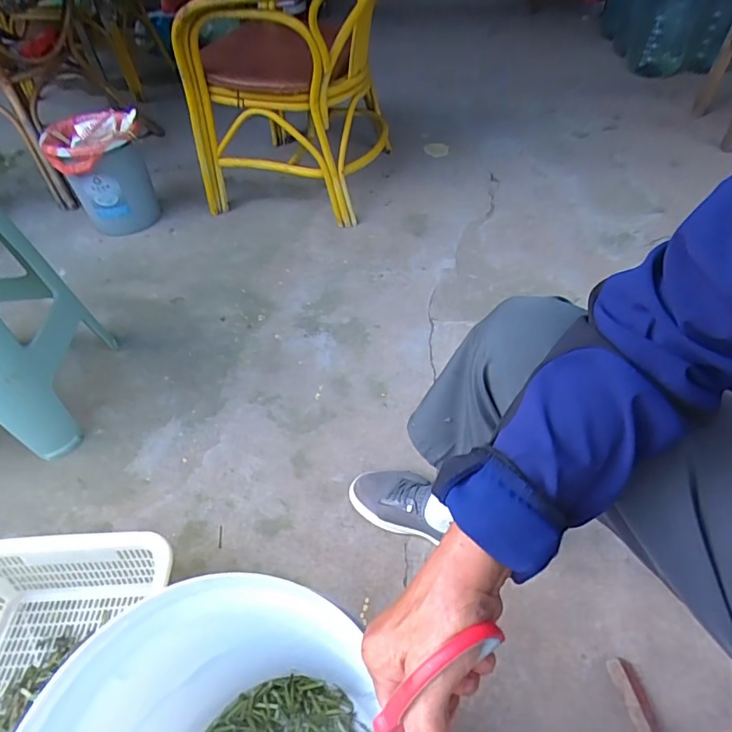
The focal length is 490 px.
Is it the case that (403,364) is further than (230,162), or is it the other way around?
(230,162)

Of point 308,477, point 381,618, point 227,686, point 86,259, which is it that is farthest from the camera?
point 86,259

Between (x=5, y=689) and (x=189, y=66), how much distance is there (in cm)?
150.9

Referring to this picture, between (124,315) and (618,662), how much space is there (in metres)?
1.288

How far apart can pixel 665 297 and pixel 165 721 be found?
2.155 feet

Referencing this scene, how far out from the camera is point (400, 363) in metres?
1.108

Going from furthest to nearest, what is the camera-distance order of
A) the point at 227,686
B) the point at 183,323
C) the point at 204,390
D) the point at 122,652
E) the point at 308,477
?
the point at 183,323, the point at 204,390, the point at 308,477, the point at 227,686, the point at 122,652

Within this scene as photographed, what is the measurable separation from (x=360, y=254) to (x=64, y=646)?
3.729 ft

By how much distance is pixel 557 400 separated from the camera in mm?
350

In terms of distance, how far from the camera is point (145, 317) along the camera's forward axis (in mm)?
1309

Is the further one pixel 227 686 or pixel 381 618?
pixel 227 686

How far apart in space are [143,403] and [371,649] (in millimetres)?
915

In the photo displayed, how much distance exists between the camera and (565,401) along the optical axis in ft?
1.145

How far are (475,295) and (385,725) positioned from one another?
3.646 ft

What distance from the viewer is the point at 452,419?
571 mm

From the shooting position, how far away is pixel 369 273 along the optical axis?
1416mm

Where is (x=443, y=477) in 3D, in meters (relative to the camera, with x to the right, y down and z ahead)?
(0.055, 0.079, 0.350)

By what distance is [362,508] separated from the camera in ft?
2.810

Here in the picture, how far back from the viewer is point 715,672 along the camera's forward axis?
69.9 cm

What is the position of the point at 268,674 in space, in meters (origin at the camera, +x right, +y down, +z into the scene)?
(-0.132, 0.418, 0.668)

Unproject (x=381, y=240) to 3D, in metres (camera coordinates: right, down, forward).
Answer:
(0.049, -0.390, 1.540)

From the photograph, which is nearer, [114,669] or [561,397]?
[561,397]

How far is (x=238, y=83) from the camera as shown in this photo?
1.446 meters
